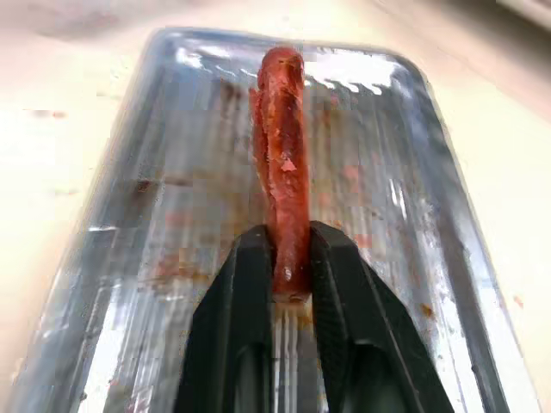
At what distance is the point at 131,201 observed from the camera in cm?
12.6

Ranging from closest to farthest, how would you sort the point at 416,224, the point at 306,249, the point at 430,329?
1. the point at 306,249
2. the point at 430,329
3. the point at 416,224

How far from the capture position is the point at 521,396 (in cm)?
9.6

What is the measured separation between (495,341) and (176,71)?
0.565ft

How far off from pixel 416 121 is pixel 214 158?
9.7 cm

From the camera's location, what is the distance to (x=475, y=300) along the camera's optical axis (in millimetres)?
112

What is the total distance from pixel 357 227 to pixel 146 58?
0.13 metres

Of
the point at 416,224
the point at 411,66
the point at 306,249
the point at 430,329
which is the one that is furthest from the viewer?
the point at 411,66

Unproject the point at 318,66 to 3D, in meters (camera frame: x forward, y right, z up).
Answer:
(0.181, 0.025, 0.074)

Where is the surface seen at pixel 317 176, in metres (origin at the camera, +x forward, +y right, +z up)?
(0.146, 0.020, 0.012)

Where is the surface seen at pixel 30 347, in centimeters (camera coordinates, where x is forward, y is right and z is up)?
(9.7, -6.9, -4.1)

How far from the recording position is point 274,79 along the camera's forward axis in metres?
0.10

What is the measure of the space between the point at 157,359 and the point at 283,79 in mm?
93

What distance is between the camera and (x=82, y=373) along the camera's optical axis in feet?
0.31

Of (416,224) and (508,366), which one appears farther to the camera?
(416,224)

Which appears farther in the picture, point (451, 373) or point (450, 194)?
point (450, 194)

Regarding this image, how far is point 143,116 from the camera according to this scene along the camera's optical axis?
0.15m

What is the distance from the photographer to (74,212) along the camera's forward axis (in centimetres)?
12.4

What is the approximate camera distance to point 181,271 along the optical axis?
0.12 metres

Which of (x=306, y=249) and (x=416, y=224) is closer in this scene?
(x=306, y=249)

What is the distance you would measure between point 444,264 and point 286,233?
2.74 inches

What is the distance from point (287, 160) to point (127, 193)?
0.224ft

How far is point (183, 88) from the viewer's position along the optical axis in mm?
164
